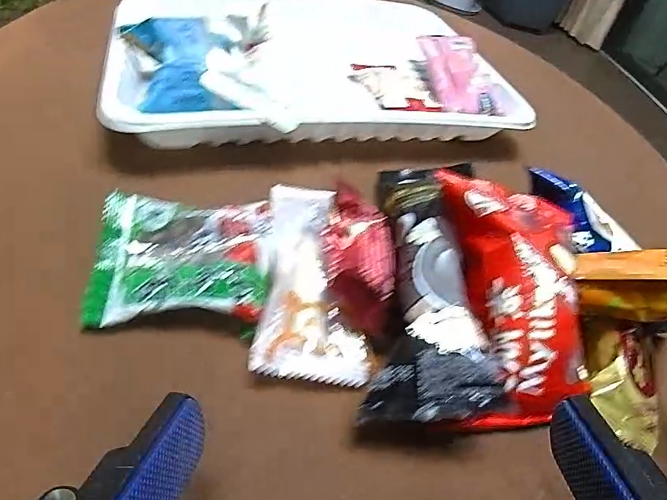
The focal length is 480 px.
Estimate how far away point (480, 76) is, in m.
0.388
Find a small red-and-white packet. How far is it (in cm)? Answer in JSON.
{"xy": [395, 85], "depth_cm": 37.4}
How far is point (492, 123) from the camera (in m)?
0.337
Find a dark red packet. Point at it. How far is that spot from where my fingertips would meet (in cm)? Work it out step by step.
Where the fingertips would meet: pixel (377, 398), depth ≈ 13.1 cm
Dark red packet: pixel (364, 257), depth ≈ 19.9 cm
Forward = object depth - fingertip depth = 19.9 - 13.1 = 6.8 cm
Right of the fingertips ≈ -0.6 cm
Down from the fingertips ≈ -4.1 cm
Straight-line distance = sqrt(forward^2 + right^2 + down^2) = sqrt(6.8^2 + (-0.6)^2 + (-4.1)^2) = 8.0 cm
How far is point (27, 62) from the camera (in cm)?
28.3
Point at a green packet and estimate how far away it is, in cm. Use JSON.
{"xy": [164, 269], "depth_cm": 20.2}
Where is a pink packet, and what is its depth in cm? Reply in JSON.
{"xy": [458, 70], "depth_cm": 38.3}
